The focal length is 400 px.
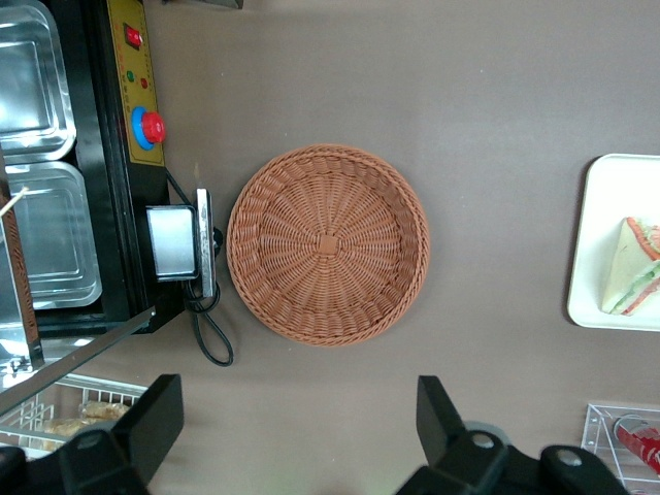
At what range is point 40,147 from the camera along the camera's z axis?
1.692ft

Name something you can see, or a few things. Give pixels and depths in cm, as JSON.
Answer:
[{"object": "basket", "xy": [327, 242], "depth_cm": 61.0}]

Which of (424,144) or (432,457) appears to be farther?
(424,144)

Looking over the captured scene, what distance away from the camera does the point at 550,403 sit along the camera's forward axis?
652mm

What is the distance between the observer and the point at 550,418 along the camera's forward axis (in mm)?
656

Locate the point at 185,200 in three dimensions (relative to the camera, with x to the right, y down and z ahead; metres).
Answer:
(-0.230, -0.082, 0.623)

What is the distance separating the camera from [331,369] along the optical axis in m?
0.66

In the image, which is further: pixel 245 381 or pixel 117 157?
pixel 245 381

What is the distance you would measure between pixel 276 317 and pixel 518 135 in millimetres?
449

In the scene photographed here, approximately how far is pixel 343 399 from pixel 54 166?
0.55 metres

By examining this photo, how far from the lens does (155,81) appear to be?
60.1cm

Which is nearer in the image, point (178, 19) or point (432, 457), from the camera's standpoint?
point (432, 457)

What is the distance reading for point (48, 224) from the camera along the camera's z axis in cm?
53.8

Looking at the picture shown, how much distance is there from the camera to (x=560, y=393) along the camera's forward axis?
64.8cm

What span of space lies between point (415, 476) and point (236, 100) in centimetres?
60.8

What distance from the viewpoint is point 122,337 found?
0.46 m

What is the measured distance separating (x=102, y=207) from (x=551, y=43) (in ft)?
2.14

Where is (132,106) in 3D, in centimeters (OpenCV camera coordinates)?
(-26.2, -19.1, 52.0)
